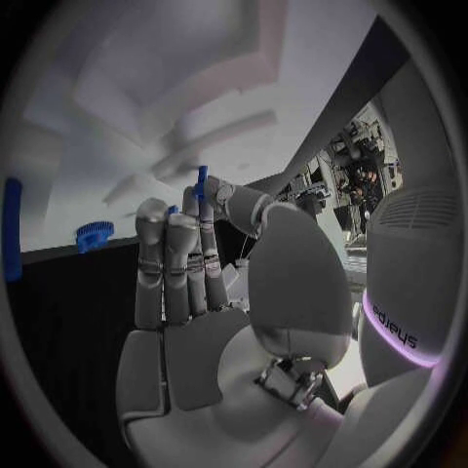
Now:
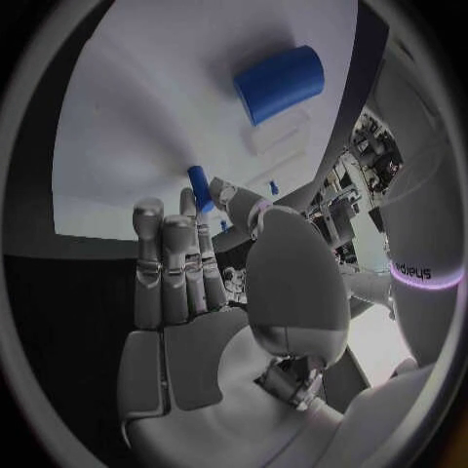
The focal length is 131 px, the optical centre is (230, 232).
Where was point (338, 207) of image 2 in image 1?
[306, 200]
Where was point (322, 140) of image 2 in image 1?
[311, 106]
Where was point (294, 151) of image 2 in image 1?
[250, 109]
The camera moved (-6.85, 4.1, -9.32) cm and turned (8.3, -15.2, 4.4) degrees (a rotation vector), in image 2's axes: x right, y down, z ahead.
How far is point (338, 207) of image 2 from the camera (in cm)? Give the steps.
Match in image 1: (306, 200)
Lens distortion: too large to triangulate
Estimated depth ≈ 108.6 cm
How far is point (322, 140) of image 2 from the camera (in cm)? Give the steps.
Match in image 1: (311, 106)
Lens distortion: too large to triangulate
Estimated depth ≈ 16.2 cm
